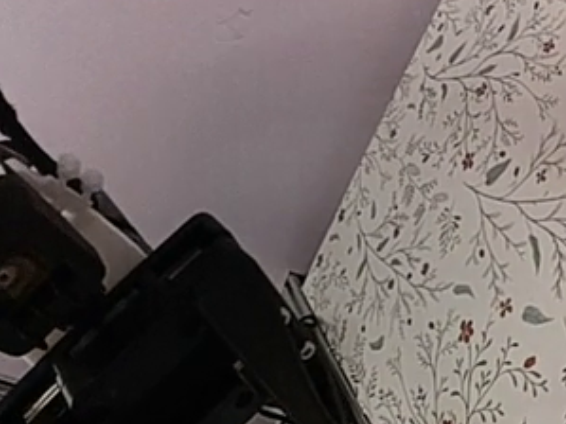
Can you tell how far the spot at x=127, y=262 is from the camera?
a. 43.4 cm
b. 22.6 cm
b.
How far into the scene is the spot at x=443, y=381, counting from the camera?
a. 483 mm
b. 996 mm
a.
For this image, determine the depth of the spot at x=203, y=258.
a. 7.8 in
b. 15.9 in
a.
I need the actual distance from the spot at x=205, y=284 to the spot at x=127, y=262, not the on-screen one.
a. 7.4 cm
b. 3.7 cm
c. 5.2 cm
c.
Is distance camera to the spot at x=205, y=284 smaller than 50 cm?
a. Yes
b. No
a.
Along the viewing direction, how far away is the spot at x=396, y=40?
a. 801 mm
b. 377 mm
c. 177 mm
a.
